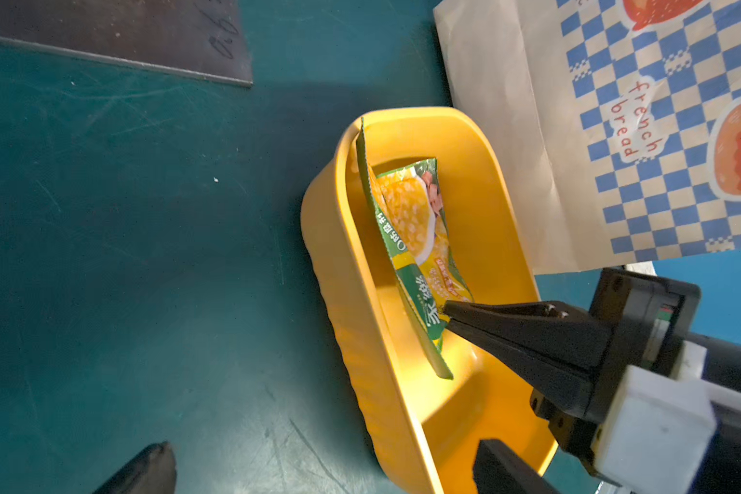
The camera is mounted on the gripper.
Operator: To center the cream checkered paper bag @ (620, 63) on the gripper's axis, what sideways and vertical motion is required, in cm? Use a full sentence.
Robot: In the gripper's own frame, pointing the fingers straight at the cream checkered paper bag @ (620, 63) calls for a shift of 21.4 centimeters to the right and 9.7 centimeters up.
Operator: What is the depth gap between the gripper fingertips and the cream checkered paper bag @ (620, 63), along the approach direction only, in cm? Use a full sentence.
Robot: Depth-wise, along the approach, the cream checkered paper bag @ (620, 63) lies in front of the fingers by 20.8 centimeters.
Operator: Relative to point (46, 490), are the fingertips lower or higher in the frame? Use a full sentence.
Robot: The fingertips are higher in the frame.
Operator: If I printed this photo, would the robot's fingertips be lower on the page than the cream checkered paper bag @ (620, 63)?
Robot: Yes.
